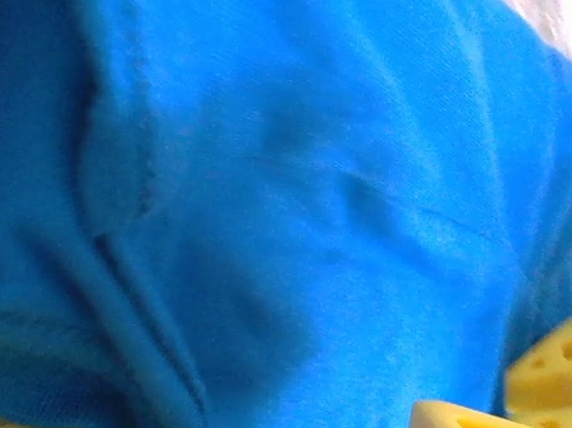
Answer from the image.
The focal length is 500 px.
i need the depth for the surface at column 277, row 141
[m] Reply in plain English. The depth is 0.094 m.
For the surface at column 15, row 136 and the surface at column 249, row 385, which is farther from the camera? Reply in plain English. The more distant is the surface at column 249, row 385.
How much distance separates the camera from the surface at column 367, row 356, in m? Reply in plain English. Roughly 0.115 m from the viewpoint.
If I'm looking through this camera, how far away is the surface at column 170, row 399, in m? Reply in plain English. Depth: 0.081 m.
